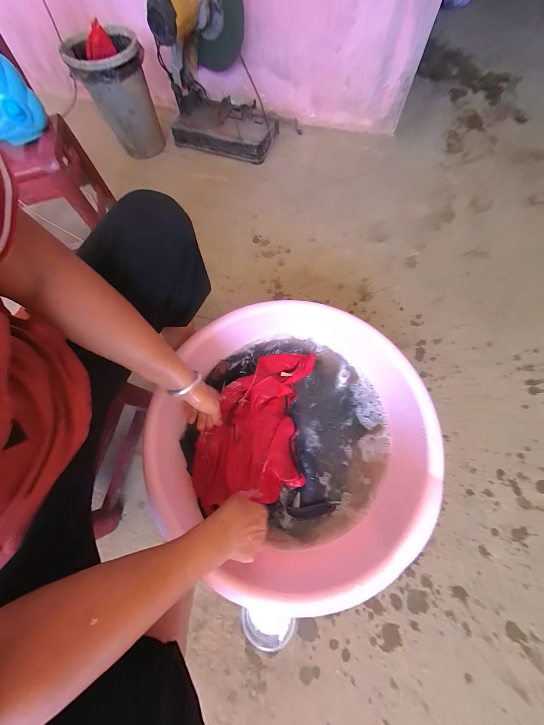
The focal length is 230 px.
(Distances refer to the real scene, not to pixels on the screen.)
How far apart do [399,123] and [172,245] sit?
4.727 ft

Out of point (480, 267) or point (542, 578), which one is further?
point (480, 267)

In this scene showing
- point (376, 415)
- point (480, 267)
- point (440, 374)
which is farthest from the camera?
point (480, 267)

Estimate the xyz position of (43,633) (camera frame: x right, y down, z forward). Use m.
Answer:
(-0.194, 0.231, 0.197)

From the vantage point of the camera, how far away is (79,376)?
310 millimetres

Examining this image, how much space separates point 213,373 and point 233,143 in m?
1.018

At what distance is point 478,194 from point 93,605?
1550 millimetres

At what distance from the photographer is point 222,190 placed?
0.995m

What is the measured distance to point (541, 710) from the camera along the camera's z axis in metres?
0.446

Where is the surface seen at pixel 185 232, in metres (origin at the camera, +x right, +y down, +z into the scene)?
(-0.146, -0.219, 0.389)

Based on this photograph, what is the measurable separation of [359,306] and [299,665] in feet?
2.993

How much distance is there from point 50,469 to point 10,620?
123 mm

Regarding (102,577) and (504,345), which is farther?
(504,345)

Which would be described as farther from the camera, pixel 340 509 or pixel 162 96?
pixel 162 96

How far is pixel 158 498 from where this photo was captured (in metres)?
0.412

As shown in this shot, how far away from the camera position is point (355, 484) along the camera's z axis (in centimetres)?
51.6

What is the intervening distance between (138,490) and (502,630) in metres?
0.893

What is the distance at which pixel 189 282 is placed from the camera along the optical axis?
0.453m

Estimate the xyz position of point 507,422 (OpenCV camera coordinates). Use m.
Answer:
(0.649, 0.165, 0.638)

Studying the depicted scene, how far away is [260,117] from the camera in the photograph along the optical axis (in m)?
0.947

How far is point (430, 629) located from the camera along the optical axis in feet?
1.638

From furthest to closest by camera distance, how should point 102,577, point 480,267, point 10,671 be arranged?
point 480,267 > point 102,577 > point 10,671

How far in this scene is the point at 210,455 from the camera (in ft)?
1.647
